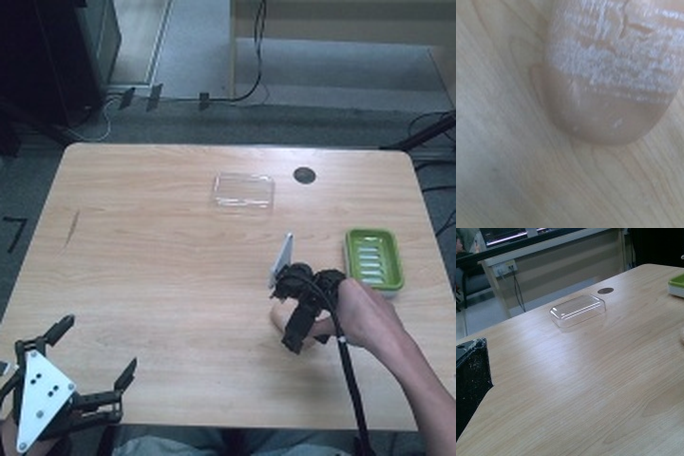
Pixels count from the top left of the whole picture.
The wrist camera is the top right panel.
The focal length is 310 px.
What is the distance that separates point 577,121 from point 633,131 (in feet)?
0.077

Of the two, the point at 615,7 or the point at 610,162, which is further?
the point at 610,162

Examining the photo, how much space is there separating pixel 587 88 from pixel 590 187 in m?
0.068

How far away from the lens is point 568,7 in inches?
4.46

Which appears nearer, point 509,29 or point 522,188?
point 509,29

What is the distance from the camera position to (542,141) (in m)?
0.158

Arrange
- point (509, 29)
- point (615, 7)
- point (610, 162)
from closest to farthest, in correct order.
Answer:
point (615, 7) < point (509, 29) < point (610, 162)

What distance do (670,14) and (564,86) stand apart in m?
0.046

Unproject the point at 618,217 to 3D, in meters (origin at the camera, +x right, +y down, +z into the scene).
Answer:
(0.027, 0.058, 0.174)

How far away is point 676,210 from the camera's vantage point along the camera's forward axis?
17.2 centimetres

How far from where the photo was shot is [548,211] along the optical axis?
0.174 m

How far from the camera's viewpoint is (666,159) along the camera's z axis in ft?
0.527

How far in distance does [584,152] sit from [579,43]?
0.064 meters

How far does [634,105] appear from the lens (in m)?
0.122

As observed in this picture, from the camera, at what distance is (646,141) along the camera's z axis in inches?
6.18

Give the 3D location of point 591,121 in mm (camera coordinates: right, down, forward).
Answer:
(9, 3, 127)

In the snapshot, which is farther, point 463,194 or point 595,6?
point 463,194

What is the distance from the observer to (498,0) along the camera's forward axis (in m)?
0.133

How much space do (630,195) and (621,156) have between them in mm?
25

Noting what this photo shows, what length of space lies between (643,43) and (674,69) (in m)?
0.017

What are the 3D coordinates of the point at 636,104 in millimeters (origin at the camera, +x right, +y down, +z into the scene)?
(26, -4, 122)

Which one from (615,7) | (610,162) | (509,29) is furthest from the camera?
(610,162)

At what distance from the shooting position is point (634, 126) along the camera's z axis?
0.128 m
